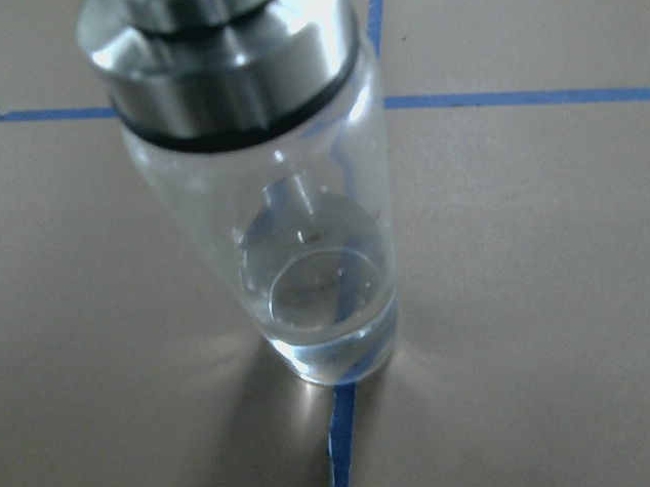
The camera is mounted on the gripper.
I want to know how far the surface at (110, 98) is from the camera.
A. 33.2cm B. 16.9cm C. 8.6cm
A
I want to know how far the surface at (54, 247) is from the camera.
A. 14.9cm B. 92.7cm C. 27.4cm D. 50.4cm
C
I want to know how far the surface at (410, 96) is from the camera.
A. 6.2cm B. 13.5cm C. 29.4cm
C
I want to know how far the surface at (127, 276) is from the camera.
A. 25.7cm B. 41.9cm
A
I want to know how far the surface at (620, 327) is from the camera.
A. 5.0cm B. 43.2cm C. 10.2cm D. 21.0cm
D
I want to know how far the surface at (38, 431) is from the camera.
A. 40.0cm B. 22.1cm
B
